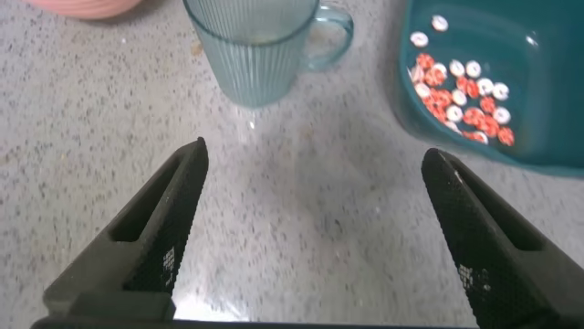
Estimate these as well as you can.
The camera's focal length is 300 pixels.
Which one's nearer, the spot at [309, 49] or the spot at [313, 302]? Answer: The spot at [313, 302], by the look of it.
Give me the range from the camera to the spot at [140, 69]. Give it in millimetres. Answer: 273 millimeters or so.
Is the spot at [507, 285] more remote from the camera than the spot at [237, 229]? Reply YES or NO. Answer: NO
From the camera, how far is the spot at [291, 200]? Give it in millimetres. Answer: It's roughly 261 millimeters from the lens.
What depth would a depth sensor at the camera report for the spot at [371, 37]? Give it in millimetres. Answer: Roughly 306 millimeters.
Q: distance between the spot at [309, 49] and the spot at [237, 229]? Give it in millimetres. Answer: About 187 millimeters apart.
